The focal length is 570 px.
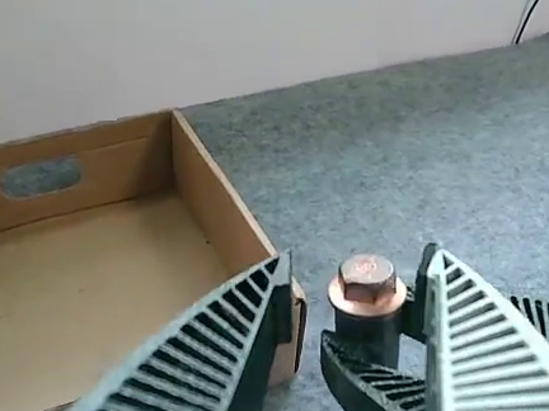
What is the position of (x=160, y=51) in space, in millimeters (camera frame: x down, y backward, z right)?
(-126, -470, -92)

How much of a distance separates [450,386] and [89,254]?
1.071 ft

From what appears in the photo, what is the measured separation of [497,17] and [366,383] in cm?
61.6

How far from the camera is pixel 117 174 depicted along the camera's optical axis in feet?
1.30

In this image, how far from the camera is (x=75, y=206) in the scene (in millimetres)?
400

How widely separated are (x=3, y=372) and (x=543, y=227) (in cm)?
36.8

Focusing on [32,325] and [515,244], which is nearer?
[32,325]

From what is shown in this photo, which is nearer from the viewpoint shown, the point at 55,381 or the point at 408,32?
the point at 55,381

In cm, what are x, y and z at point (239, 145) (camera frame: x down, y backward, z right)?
(-5.0, -47.9, -2.9)

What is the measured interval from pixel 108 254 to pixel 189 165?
0.08 m

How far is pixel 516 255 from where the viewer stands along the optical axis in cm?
39.9

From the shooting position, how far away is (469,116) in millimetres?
546

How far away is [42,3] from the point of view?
0.41m

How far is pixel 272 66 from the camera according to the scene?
20.95 inches

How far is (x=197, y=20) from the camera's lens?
46.9cm

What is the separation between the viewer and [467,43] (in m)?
0.64

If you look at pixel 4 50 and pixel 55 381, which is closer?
pixel 55 381

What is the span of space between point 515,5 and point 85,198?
0.53 m

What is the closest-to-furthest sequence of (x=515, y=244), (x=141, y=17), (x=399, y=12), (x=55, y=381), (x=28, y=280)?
(x=55, y=381), (x=28, y=280), (x=515, y=244), (x=141, y=17), (x=399, y=12)

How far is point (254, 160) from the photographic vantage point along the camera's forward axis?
0.46 meters

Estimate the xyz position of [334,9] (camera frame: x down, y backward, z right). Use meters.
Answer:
(-0.183, -0.526, 0.056)

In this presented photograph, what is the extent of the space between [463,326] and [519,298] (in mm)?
62

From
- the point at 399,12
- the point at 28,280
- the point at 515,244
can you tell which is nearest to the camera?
the point at 28,280
